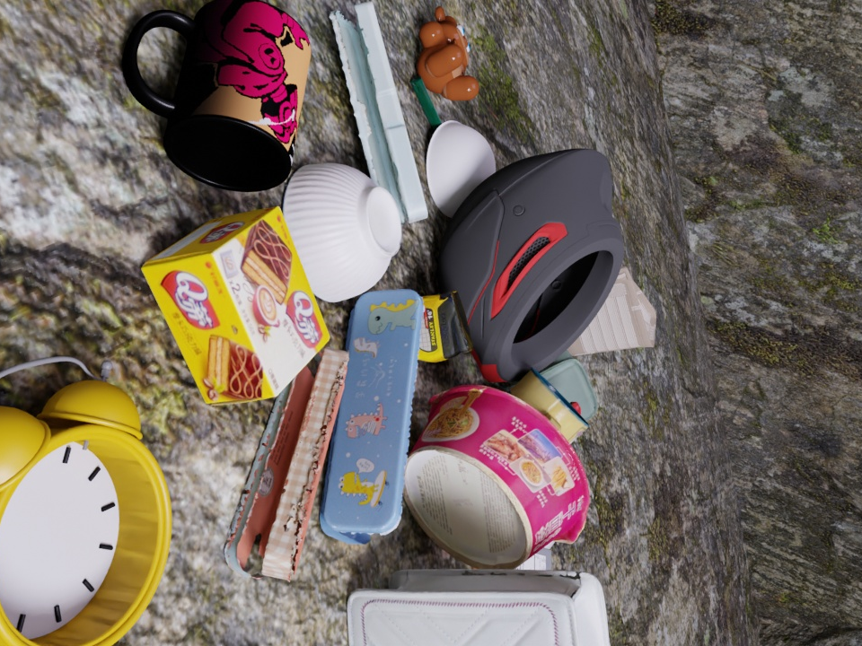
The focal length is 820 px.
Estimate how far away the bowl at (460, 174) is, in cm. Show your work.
Endpoints: (487, 140), (431, 198)
Actual size ≈ 9.1 cm
Size in pixels = sqrt((487 - 431)^2 + (198 - 140)^2) = 81 px
Distance from the camera = focal length * actual size / size in pixels = 820 * 9.1 / 81 = 92.1 cm
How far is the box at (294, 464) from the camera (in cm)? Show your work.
Endpoints: (327, 349), (263, 576)
Actual size ≈ 17.4 cm
Size in pixels = sqrt((327 - 263)^2 + (576 - 349)^2) = 236 px
Distance from the camera = focal length * actual size / size in pixels = 820 * 17.4 / 236 = 60.5 cm
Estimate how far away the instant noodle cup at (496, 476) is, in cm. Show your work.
Endpoints: (404, 482), (588, 482)
Actual size ≈ 16.9 cm
Size in pixels = 588 - 404 = 184 px
Distance from the camera = focal length * actual size / size in pixels = 820 * 16.9 / 184 = 75.3 cm
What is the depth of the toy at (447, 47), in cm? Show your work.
Endpoints: (436, 7), (461, 101)
Actual size ≈ 10.9 cm
Size in pixels = sqrt((461 - 436)^2 + (101 - 7)^2) = 97 px
Distance from the camera = focal length * actual size / size in pixels = 820 * 10.9 / 97 = 92.1 cm
